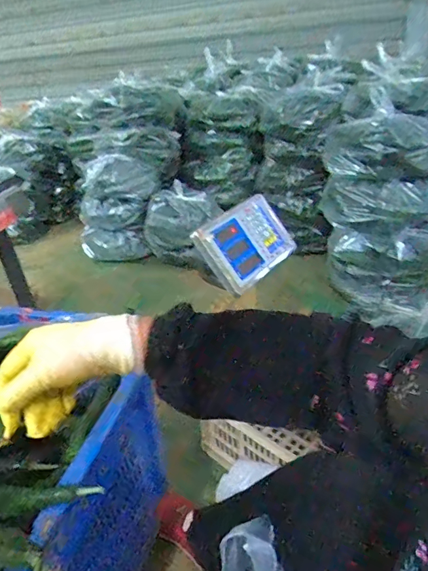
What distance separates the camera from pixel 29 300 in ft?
4.715

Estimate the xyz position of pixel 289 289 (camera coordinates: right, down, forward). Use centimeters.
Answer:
(29.2, 1.6, 167.7)

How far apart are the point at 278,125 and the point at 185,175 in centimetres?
47.8

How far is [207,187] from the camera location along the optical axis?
6.724 feet

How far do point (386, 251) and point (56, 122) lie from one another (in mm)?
1913

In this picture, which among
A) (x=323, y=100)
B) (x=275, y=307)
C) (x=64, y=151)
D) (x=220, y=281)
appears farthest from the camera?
(x=64, y=151)

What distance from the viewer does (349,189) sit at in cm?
151.4

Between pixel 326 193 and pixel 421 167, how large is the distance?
33.2 centimetres

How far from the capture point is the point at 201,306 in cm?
208.8

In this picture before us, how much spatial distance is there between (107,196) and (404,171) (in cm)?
119.2

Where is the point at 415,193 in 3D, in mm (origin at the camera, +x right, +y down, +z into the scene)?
(701, -319, 1508)

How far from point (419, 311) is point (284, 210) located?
2.851 feet

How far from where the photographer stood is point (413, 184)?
150.0 centimetres

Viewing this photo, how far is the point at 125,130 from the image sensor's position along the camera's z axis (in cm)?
182.4

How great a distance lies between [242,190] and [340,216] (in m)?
0.624

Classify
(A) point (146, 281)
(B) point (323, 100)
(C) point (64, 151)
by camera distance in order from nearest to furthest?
(B) point (323, 100), (A) point (146, 281), (C) point (64, 151)

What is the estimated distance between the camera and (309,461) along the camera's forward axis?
62.5cm

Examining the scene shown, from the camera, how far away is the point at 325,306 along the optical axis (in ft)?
5.455

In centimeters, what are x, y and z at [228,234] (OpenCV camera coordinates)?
(2.8, -10.1, 86.4)

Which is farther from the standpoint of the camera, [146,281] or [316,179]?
[146,281]

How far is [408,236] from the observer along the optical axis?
147.2 cm

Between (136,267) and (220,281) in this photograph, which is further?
(136,267)

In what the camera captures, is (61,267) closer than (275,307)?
No
